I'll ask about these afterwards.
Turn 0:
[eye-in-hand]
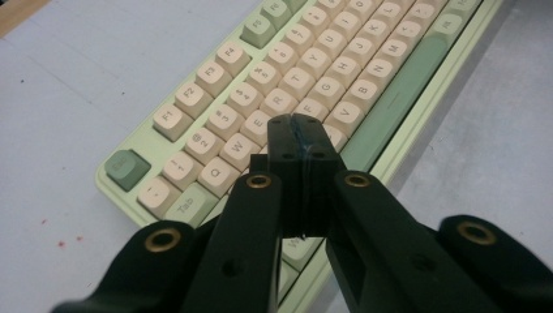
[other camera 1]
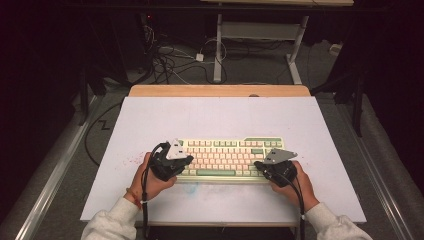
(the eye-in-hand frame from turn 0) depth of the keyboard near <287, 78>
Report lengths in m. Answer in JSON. {"estimate_m": 0.174}
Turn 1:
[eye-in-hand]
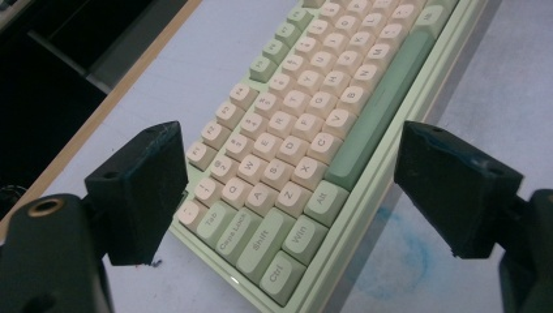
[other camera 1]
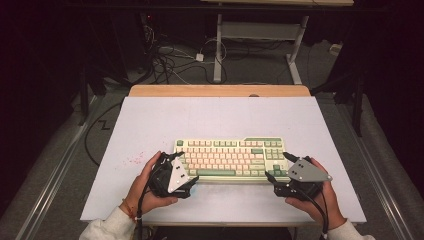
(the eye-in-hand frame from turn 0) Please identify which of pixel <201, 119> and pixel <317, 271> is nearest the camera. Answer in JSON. {"estimate": "pixel <317, 271>"}
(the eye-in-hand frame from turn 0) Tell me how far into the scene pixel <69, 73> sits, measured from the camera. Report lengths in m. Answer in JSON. {"estimate_m": 0.248}
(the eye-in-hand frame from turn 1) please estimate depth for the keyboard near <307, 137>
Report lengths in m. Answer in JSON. {"estimate_m": 0.184}
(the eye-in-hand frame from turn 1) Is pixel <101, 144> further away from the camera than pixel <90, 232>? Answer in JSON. {"estimate": true}
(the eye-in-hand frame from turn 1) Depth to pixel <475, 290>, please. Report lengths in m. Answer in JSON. {"estimate_m": 0.132}
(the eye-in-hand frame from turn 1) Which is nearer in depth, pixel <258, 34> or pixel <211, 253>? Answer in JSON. {"estimate": "pixel <211, 253>"}
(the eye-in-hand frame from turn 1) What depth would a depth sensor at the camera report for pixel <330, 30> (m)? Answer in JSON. {"estimate_m": 0.221}
